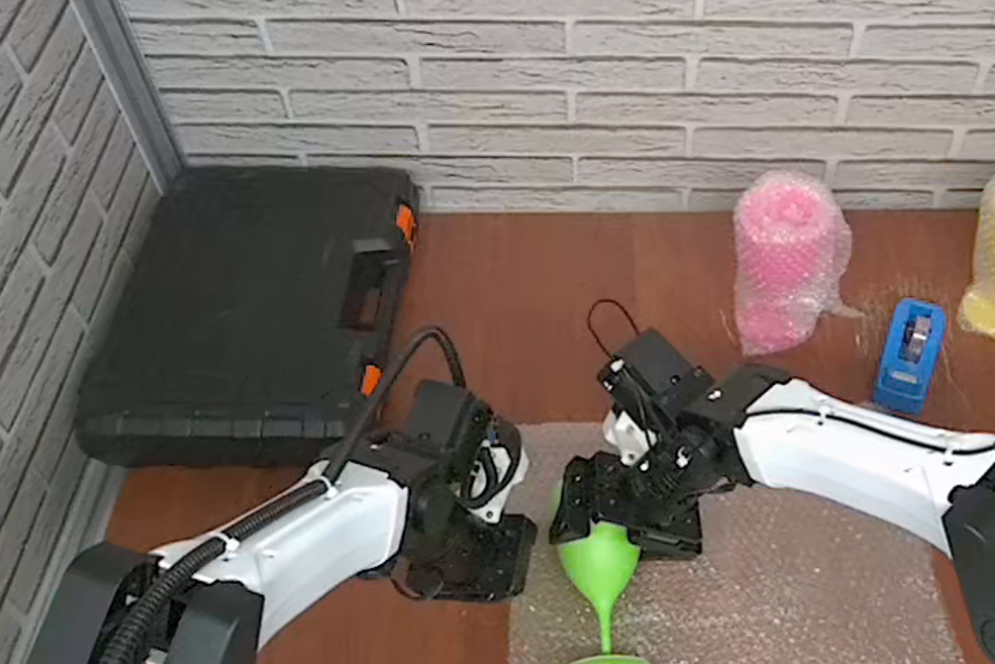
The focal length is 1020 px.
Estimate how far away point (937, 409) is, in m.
1.05
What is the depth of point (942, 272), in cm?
117.9
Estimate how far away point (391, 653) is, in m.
0.90
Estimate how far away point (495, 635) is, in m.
0.91
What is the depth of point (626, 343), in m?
0.79
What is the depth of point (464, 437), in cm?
77.3
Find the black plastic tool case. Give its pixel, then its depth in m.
(245, 323), 1.030 m
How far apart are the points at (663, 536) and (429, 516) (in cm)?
23.4
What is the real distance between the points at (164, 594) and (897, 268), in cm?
90.5
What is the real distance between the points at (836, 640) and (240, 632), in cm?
58.6
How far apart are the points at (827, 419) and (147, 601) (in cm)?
40.0
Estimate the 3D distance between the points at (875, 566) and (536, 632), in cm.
31.8
